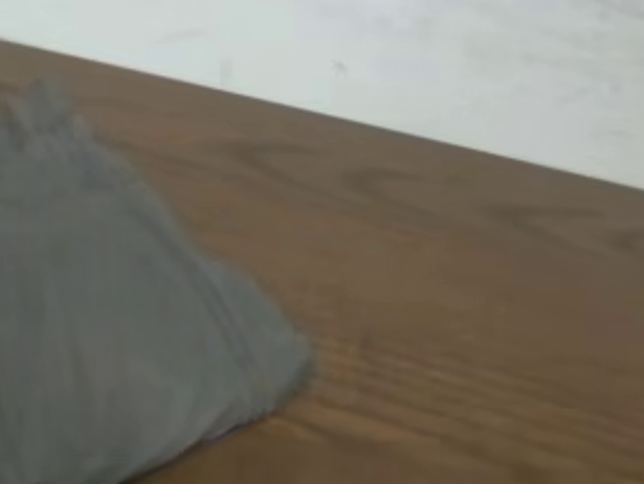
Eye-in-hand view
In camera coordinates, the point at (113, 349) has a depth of 28.6 cm.
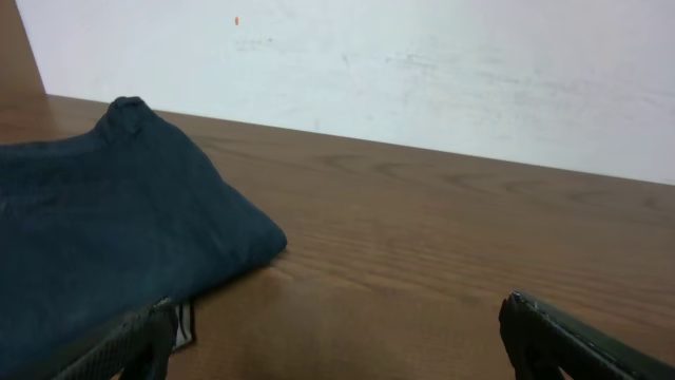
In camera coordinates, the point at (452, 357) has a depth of 27.4 cm.
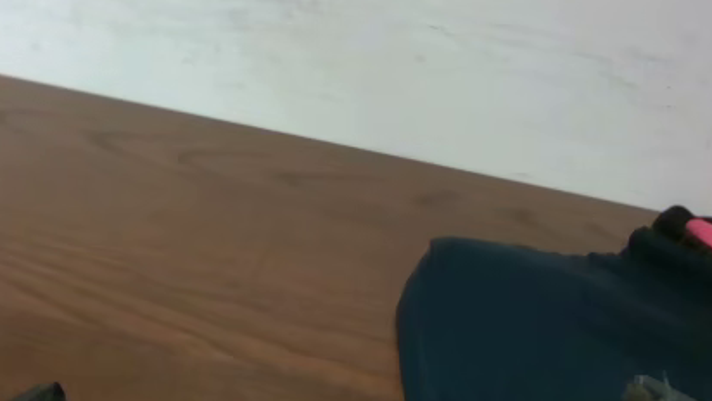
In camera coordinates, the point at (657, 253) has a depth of 45.9 cm.
